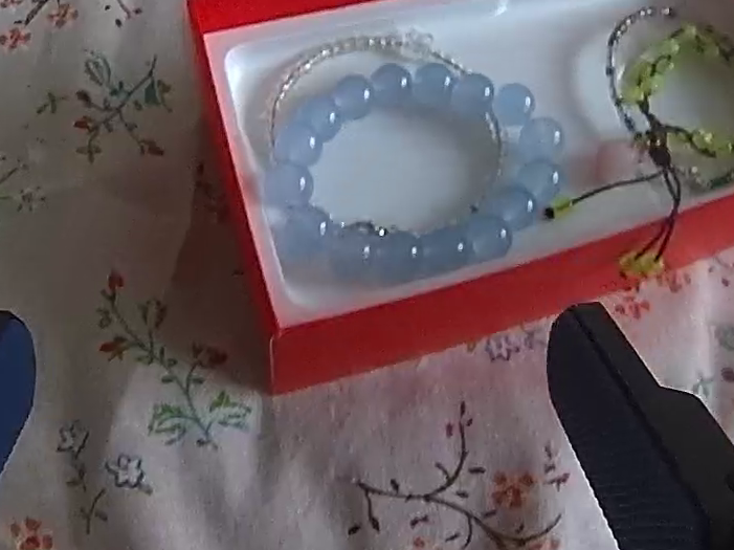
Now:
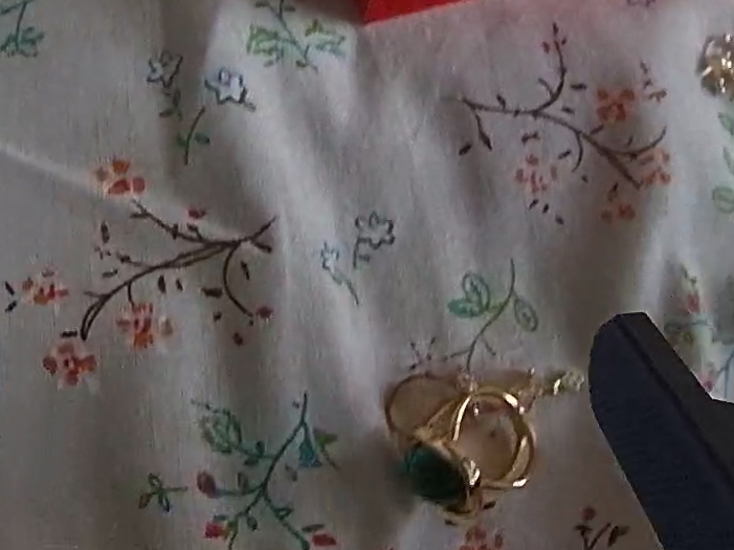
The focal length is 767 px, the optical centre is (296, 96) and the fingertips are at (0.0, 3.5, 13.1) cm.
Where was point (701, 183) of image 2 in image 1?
out of view
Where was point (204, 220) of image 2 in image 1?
out of view
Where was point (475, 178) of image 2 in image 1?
out of view
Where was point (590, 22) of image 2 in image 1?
[503, 395]
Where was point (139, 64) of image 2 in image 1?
[51, 432]
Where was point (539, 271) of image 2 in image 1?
out of view
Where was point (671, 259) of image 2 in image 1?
out of view
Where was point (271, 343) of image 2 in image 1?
out of view
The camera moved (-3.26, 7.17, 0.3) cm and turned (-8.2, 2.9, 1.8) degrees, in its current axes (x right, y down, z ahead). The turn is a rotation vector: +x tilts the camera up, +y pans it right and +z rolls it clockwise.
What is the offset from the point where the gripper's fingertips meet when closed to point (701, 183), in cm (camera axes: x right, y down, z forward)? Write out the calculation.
In image 1: out of view, so can't triangulate
Depth ≈ 18.1 cm
Right of the camera ≈ 10.7 cm
Down from the camera ≈ 2.3 cm
Offset = (right, down, depth) − fingertips = (10.7, 2.3, 18.1) − (0.0, 3.5, 13.1) = (10.7, -1.2, 5.0) cm
Is that point where the fingertips would close? no
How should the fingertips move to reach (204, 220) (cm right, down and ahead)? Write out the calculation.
In image 1: out of view, so can't triangulate
Depth ≈ 16.9 cm
Right of the camera = (x − centre x) × depth / focal length = (204 − 296) × 16.9 / 767 = -2.0 cm
Down from the camera = (y − centre y) × depth / focal length = (220 − 96) × 16.9 / 767 = 2.7 cm
Offset = (right, down, depth) − fingertips = (-2.0, 2.7, 16.9) − (0.0, 3.5, 13.1) = (-2.0, -0.8, 3.8) cm
Is that point where the fingertips would close? no
